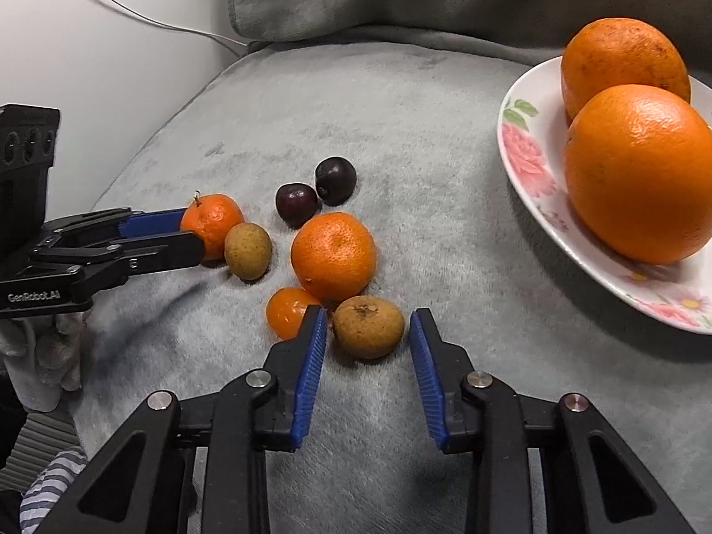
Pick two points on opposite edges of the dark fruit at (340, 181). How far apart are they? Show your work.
Physical size ≈ 2.2 cm
Edge pixels: (315, 181), (356, 181)
Apparent size = 356 - 315 = 41 px
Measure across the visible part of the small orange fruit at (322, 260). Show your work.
Physical size ≈ 3.5 cm
Edge pixels: (296, 273), (372, 238)
Apparent size = √((372 - 296)² + (273 - 238)²) = 84 px
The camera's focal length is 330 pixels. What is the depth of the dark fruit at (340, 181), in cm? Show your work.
Depth = focal length × physical size / apparent size = 330 × 2.2 / 41 = 17.7 cm
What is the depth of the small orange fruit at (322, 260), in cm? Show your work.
Depth = focal length × physical size / apparent size = 330 × 3.5 / 84 = 13.8 cm
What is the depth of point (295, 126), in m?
0.244
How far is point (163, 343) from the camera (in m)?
0.159
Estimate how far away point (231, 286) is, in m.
0.169
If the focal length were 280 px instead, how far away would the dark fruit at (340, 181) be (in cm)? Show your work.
Depth = focal length × physical size / apparent size = 280 × 2.2 / 41 = 15.0 cm
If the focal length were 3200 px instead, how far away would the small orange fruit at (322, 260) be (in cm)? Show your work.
Depth = focal length × physical size / apparent size = 3200 × 3.5 / 84 = 133.3 cm
